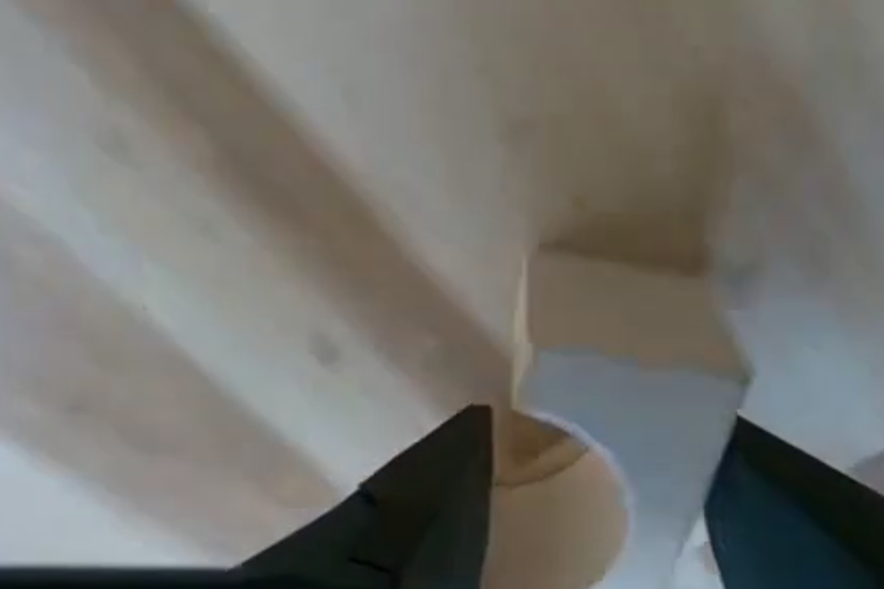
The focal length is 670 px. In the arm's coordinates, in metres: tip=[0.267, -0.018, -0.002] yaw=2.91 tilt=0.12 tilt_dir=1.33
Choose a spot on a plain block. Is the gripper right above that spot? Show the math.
Plain block: at (616, 368)
Where the gripper would land: (605, 441)
Gap right in the image: about -0.001 m
Gap up in the image: about 0.025 m
Image right, in the arm's axes = (cos(yaw), sin(yaw)) = (cos(2.91), sin(2.91)) = (-0.973, 0.230)
Image up, in the arm's axes = (-sin(yaw), cos(yaw)) = (-0.230, -0.973)
Move = gap right * image right + gap up * image up = -0.001 * (-0.973, 0.230) + 0.025 * (-0.230, -0.973) = (-0.005, -0.025) m
Goal = tip + move = (0.267, -0.018) + (-0.005, -0.025) = (0.262, -0.043) m
Length of the move = sqrt((-0.005)^2 + (-0.025)^2) = 0.025 m
Lined up (within 0.02 m)? 0.025 >= 0.02, so no
